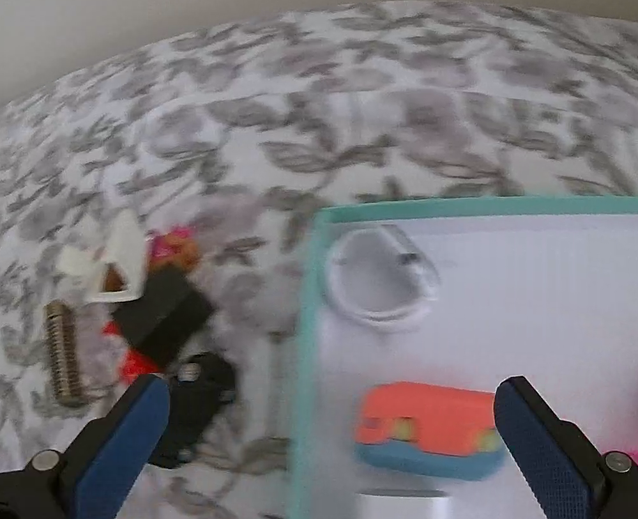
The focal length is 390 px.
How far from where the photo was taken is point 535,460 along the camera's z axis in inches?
2.92

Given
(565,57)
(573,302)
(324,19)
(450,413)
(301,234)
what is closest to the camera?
(450,413)

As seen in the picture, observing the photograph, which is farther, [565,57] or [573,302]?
[565,57]

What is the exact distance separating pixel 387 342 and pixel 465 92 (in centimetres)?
19.1

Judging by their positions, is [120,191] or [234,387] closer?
[234,387]

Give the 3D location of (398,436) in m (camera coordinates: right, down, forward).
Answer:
(0.035, 0.078, 0.159)

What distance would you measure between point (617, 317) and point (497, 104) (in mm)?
168

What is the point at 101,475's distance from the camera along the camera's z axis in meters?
0.06

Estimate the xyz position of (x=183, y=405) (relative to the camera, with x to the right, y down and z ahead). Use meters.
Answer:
(-0.071, 0.076, 0.187)

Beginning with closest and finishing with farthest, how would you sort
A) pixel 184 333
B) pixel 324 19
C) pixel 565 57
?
pixel 184 333, pixel 565 57, pixel 324 19

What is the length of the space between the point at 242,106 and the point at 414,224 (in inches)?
7.04

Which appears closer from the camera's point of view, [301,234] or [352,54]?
[301,234]

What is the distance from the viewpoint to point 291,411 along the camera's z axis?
19.8 cm

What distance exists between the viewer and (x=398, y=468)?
0.16 metres

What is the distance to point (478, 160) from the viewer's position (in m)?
0.24

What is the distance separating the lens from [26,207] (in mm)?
353

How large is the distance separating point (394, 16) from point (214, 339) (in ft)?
1.14

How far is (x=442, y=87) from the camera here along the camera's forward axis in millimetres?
280

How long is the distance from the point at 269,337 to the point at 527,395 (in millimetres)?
158

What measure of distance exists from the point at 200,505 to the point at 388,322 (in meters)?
0.15

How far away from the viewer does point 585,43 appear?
0.28 meters

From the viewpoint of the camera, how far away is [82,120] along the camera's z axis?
403 millimetres

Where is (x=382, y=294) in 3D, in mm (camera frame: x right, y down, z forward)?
(35, 19, 213)
